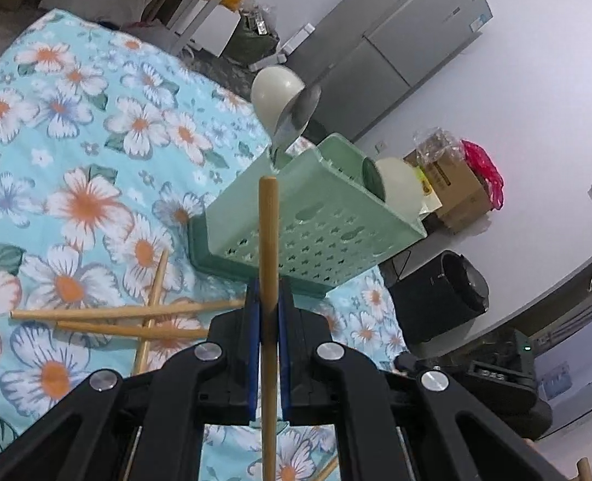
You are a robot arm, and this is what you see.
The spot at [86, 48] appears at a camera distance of 0.28 metres.
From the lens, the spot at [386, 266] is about 1.93 metres away.
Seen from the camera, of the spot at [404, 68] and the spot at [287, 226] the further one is the spot at [404, 68].
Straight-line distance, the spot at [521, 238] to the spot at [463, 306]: 0.57 metres.
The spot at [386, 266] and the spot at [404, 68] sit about 1.31 metres from each other.
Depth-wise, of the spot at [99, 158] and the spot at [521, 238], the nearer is the spot at [99, 158].
